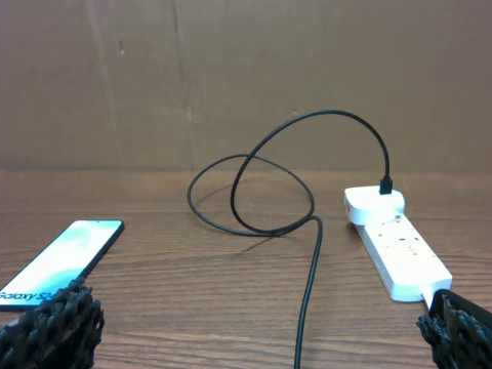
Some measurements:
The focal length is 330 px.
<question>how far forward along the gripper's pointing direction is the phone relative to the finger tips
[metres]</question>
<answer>0.236</answer>
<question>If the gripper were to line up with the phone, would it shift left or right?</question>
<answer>left</answer>
